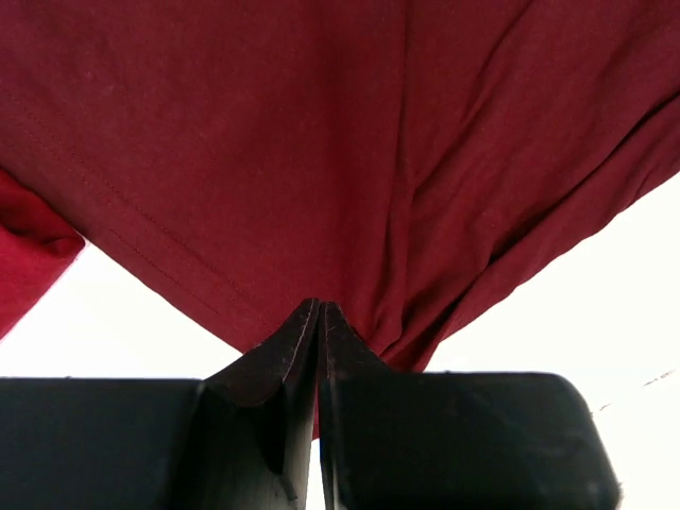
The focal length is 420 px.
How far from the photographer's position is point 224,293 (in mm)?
229

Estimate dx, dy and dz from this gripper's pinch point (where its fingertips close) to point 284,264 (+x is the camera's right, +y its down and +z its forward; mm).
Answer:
(-22, -16, 74)

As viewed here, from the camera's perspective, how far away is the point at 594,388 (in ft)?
0.96

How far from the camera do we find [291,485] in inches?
2.80

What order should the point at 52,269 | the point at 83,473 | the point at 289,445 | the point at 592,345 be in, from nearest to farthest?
the point at 83,473 → the point at 289,445 → the point at 52,269 → the point at 592,345

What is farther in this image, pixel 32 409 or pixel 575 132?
pixel 575 132

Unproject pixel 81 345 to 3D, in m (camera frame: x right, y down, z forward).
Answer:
(-0.150, 0.050, 0.242)

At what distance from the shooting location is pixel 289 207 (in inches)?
8.16

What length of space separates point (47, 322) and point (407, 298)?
205 millimetres

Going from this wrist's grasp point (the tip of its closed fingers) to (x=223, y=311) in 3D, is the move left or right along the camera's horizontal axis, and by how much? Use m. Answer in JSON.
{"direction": "left", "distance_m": 0.058}

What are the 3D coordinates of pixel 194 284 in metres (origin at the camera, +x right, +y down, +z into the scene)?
(-0.076, 0.012, 0.224)

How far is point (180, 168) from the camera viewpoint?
0.19m

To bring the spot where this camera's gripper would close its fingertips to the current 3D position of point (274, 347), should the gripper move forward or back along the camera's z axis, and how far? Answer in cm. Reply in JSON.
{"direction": "back", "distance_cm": 5.2}

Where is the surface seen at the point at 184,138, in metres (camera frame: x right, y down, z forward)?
(-0.069, -0.056, 0.187)

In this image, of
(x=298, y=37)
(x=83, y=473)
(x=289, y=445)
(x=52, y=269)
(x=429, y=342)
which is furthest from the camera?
(x=429, y=342)

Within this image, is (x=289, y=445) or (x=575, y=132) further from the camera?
(x=575, y=132)

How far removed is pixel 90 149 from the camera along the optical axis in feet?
0.60

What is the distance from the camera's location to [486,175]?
20.9 cm

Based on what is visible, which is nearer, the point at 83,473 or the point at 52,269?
the point at 83,473

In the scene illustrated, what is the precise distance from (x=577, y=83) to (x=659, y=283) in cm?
14.2

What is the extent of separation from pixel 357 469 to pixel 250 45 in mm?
181

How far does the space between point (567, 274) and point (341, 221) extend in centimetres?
13.9

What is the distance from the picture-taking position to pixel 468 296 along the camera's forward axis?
23.2 centimetres

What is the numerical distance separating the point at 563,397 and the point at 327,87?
173 millimetres

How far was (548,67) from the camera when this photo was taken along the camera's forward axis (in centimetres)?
18.5

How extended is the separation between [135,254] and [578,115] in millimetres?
228

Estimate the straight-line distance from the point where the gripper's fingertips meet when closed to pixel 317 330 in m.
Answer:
0.04
